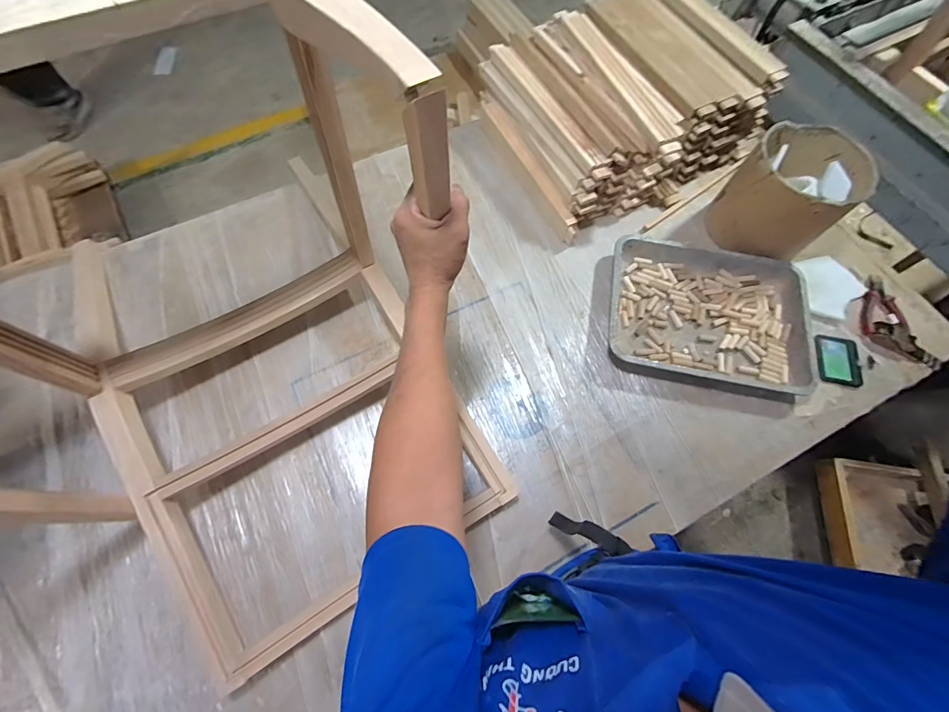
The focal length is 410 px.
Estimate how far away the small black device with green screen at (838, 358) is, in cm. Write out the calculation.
Edge pixels: (838, 337), (838, 385)
Real size: about 9.5 cm
Size in pixels = 385 - 337 = 48 px
Distance = focal length * real size / size in pixels = 410 * 9.5 / 48 = 81.1 cm
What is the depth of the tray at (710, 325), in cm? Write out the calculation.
Edge pixels: (611, 298), (810, 333)
Real size: about 40.6 cm
Size in pixels = sqrt((810 - 611)^2 + (333 - 298)^2) = 202 px
Distance = focal length * real size / size in pixels = 410 * 40.6 / 202 = 82.4 cm
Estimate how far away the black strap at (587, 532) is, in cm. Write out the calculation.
Edge pixels: (552, 514), (629, 553)
Real size: about 12.2 cm
Size in pixels = sqrt((629 - 552)^2 + (553 - 514)^2) = 86 px
Distance = focal length * real size / size in pixels = 410 * 12.2 / 86 = 58.2 cm
